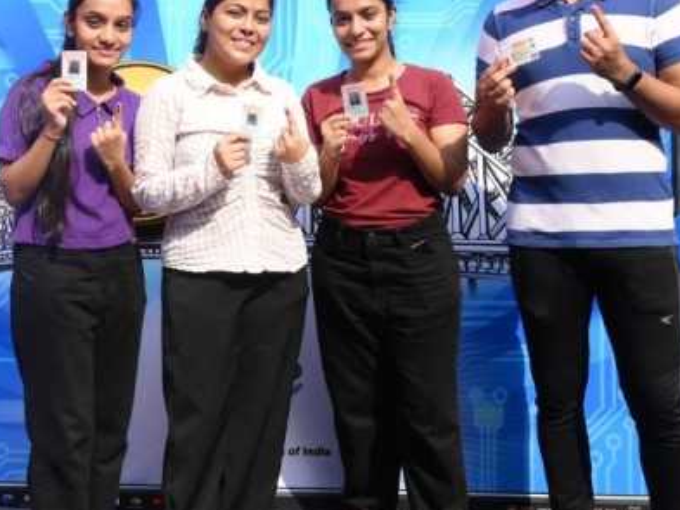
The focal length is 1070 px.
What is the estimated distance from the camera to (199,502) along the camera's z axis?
8.78ft

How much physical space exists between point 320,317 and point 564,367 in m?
0.62

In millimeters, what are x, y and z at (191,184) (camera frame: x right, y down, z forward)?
(-344, -164, 2440)

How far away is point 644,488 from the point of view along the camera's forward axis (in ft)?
11.0

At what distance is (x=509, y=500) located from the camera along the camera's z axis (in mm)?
3313

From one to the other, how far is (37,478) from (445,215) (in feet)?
4.24

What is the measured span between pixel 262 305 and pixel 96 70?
706mm

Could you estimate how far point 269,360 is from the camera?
104 inches

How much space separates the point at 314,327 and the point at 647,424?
106cm

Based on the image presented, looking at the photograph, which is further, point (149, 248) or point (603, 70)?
point (149, 248)

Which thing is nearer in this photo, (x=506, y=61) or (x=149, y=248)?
(x=506, y=61)

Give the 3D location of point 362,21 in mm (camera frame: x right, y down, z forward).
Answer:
(52, -565, 2575)

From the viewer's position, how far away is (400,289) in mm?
2659

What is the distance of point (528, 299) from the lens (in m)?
2.70

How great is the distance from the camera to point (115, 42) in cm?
253

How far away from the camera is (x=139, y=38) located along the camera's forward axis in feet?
10.8

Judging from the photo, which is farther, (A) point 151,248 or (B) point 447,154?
(A) point 151,248

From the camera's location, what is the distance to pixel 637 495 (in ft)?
10.9

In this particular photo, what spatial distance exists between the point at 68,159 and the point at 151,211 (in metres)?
0.25

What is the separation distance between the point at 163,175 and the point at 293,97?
401mm

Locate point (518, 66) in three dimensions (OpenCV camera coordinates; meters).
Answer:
(0.42, -0.45, 2.55)
